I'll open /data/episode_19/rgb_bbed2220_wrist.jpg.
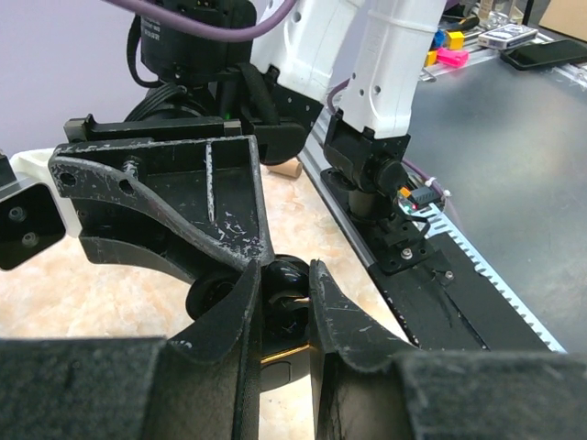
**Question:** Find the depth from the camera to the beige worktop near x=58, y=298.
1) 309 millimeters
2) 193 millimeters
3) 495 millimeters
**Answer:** 3) 495 millimeters

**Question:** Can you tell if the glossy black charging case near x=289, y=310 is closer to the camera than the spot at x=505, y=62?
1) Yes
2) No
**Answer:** 1) Yes

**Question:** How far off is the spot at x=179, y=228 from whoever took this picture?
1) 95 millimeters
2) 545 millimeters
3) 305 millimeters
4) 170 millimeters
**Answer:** 4) 170 millimeters

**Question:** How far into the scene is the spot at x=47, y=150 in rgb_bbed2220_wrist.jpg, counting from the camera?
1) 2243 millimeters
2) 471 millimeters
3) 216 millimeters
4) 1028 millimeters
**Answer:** 3) 216 millimeters

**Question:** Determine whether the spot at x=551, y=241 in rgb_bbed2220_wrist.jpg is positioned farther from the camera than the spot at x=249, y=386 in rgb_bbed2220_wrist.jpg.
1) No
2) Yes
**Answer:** 2) Yes

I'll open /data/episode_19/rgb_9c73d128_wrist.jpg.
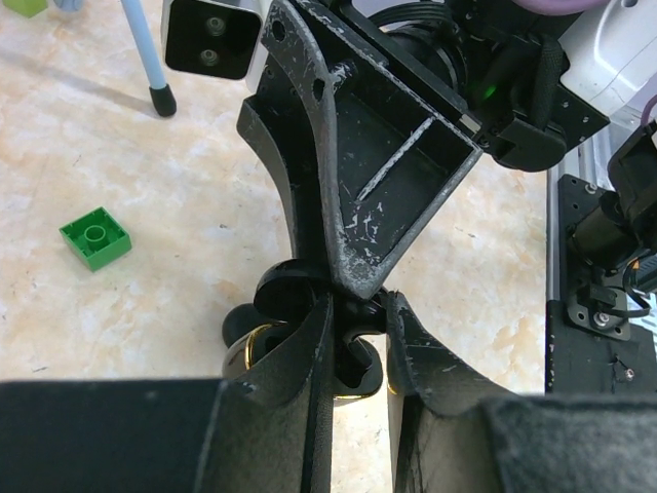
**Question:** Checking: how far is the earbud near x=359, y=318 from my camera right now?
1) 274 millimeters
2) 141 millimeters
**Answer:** 2) 141 millimeters

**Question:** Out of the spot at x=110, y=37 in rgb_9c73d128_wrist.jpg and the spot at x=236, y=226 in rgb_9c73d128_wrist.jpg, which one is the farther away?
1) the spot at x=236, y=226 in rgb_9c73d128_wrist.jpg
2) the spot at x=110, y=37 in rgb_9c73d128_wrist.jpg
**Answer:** 2) the spot at x=110, y=37 in rgb_9c73d128_wrist.jpg

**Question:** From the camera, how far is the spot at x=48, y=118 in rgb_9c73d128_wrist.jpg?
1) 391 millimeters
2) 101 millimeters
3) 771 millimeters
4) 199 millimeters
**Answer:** 1) 391 millimeters

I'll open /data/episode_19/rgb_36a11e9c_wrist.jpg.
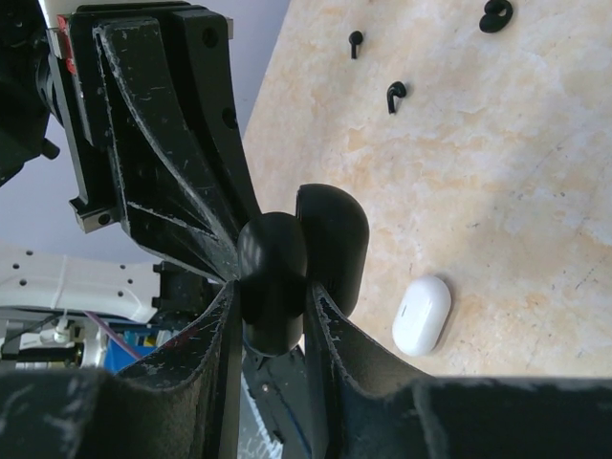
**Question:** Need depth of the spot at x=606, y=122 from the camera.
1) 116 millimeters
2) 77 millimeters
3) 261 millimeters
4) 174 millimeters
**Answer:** 3) 261 millimeters

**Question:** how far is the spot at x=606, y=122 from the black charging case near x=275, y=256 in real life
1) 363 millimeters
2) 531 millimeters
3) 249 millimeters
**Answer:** 3) 249 millimeters

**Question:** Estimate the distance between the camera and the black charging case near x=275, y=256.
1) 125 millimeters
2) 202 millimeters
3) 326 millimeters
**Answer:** 1) 125 millimeters

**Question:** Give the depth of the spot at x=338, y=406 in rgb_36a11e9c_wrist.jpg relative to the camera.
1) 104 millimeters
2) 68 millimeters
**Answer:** 2) 68 millimeters

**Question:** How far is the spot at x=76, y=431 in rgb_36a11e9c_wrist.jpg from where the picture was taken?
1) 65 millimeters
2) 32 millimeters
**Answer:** 2) 32 millimeters

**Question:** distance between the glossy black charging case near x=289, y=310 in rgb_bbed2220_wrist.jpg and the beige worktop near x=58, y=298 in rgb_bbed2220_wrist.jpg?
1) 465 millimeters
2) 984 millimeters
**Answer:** 1) 465 millimeters

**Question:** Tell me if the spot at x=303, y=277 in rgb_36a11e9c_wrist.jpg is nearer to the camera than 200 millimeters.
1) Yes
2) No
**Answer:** 1) Yes

